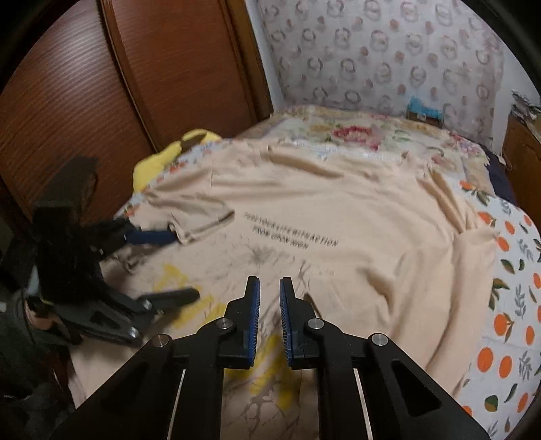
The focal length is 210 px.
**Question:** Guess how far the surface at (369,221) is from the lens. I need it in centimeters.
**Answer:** 16.5 centimeters from the camera.

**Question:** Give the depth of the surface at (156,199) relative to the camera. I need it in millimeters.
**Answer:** It's roughly 287 millimeters from the lens.

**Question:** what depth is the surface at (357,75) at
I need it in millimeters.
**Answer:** 1323 millimeters or so.

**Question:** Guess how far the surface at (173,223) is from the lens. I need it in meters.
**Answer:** 0.235 meters, roughly.

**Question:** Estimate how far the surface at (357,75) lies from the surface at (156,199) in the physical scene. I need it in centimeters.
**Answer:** The distance is about 191.8 centimeters.

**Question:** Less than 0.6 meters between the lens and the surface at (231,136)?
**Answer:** nope

